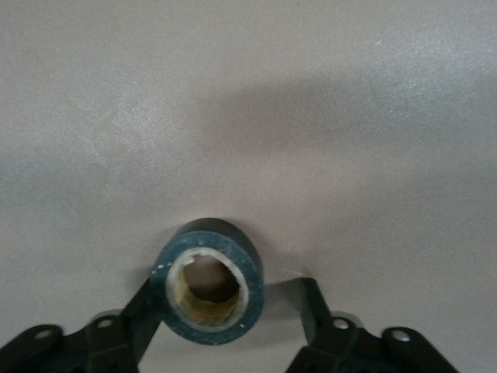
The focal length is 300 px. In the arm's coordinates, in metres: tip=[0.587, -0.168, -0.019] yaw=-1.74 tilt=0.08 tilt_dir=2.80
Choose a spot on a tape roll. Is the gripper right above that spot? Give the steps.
Tape roll: at (213, 318)
Where the gripper would land: (232, 303)
Offset right in the picture ≈ -0.006 m
Offset up in the picture ≈ 0.008 m (as if seen from straight overhead; perspective puts the point's pixel below the landing spot)
Picture right, in the arm's axes = (cos(yaw), sin(yaw)) = (cos(-1.74), sin(-1.74)) = (-0.168, -0.986)
Picture up, in the arm's axes = (-sin(yaw), cos(yaw)) = (0.986, -0.168)
Move = offset right × picture right + offset up × picture up = -0.006 × (-0.168, -0.986) + 0.008 × (0.986, -0.168) = (0.009, 0.005) m
New position = tip + move = (0.587, -0.168) + (0.009, 0.005) = (0.596, -0.163) m
Distance to move = √(0.009² + 0.005²) = 0.010 m
Lined up (within 0.02 m)? 0.010 < 0.02, so yes
